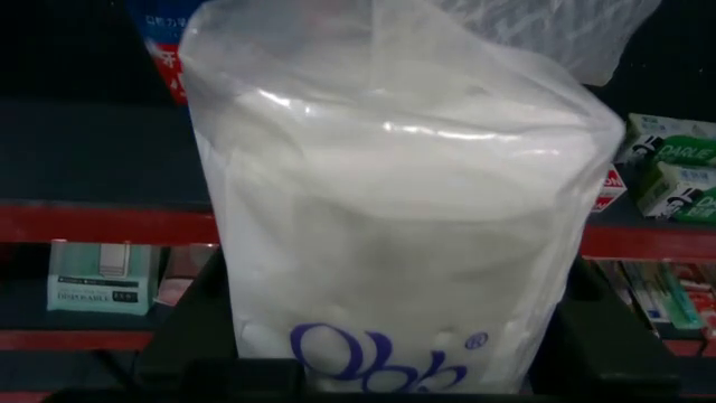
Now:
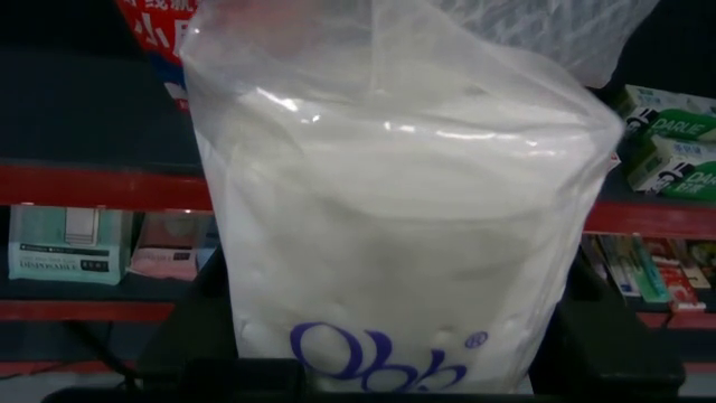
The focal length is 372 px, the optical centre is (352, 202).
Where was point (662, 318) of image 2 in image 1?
[696, 346]
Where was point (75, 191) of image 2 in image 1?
[114, 229]
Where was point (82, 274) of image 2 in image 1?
[113, 305]
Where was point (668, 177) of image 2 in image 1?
[677, 202]
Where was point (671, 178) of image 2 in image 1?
[681, 203]
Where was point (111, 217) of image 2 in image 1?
[140, 250]
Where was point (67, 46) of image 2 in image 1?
[110, 98]
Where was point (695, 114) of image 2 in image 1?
[701, 139]
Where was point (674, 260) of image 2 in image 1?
[704, 284]
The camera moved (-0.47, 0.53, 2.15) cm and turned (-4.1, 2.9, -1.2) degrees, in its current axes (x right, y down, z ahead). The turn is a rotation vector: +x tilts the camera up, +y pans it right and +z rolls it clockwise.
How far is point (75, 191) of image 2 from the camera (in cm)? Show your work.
In image 1: (114, 229)
Lens distortion: small
With the camera's turn undone = (114, 229) rotated by (4.1, -2.9, 1.2) degrees = (87, 197)
Parallax in x = 87 - 75 = 12 px
Pixels from centre = 87 - 352 = -265 px
Depth = (focal length * move right - pixels from centre * move ahead) / parallax = (372 * (-0.47) - (-265) * 2.15) / 12 = (-174.84 - (-569.75)) / 12 = 394.91 / 12 = 32.9 cm
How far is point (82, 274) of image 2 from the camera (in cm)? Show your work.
In image 1: (113, 305)
Lens distortion: small
With the camera's turn undone = (113, 305) rotated by (4.1, -2.9, 1.2) degrees = (88, 275)
Parallax in x = 88 - 82 = 6 px, too small to triangulate
Estimated depth ~ 65.6 cm
